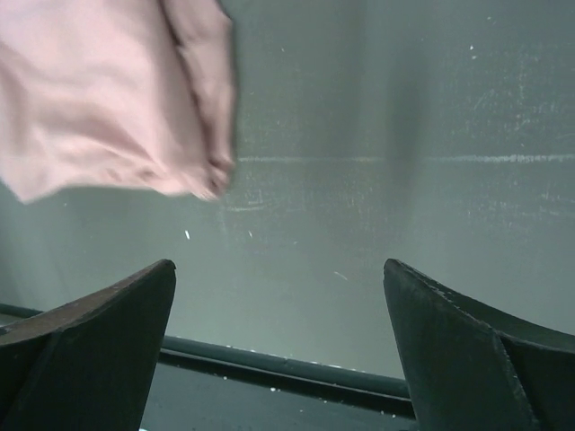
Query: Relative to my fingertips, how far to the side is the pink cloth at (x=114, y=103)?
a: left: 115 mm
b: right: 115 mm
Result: a: left: 115 mm
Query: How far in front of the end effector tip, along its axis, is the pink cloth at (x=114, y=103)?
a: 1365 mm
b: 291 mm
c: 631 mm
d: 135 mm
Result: d: 135 mm
